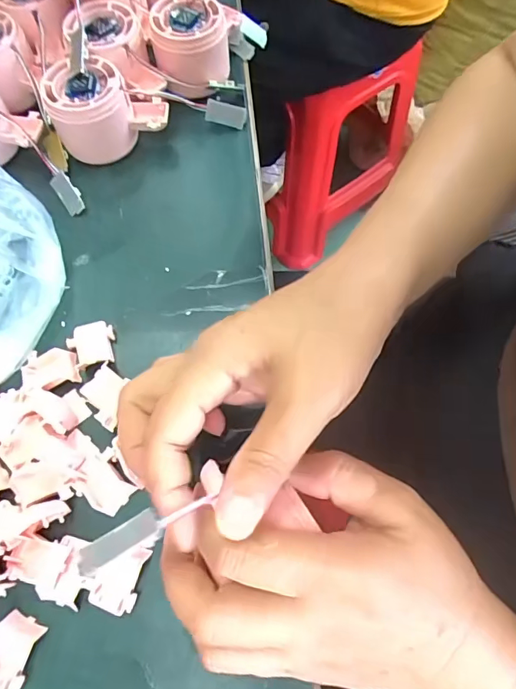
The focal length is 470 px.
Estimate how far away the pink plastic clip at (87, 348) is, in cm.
29.8
